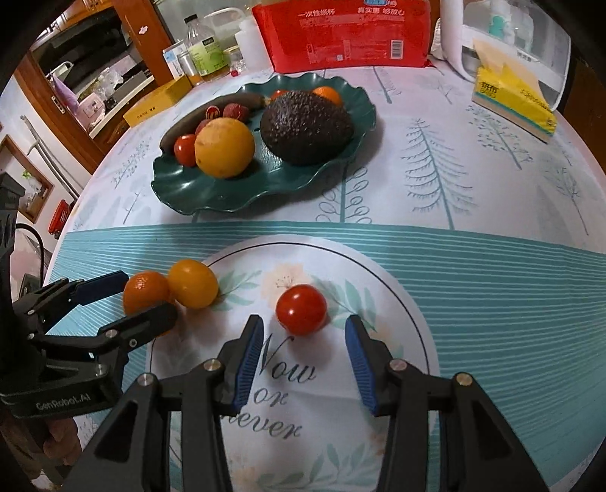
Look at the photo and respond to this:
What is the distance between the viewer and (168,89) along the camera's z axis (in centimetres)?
34.5

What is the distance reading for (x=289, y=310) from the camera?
0.381 feet

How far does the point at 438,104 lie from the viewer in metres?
0.206

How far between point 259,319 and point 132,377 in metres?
0.139

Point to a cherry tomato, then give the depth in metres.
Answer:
(300, 310), 0.115 metres

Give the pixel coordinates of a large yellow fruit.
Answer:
(224, 148)

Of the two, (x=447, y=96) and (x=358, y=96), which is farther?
(x=447, y=96)

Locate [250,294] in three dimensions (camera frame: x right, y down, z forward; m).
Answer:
(-0.035, 0.022, 0.148)

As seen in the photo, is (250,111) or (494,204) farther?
(250,111)

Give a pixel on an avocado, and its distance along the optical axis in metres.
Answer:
(306,126), 0.142 metres

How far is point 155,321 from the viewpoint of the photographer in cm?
11.4

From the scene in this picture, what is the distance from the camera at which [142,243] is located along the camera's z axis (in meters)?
0.194

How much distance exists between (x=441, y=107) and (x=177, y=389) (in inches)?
13.79

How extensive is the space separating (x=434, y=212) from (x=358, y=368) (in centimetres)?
12.2

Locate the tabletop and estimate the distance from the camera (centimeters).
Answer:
[492,181], 14.7 centimeters

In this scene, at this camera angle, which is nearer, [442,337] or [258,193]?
[442,337]

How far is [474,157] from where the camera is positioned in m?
0.162

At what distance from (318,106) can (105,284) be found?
0.220 metres

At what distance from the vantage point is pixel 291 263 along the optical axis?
0.152 meters

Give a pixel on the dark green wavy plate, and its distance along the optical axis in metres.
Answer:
(181,197), 0.181 metres

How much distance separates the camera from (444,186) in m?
0.154

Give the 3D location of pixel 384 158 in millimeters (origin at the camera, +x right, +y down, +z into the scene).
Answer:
(69, -88, 177)
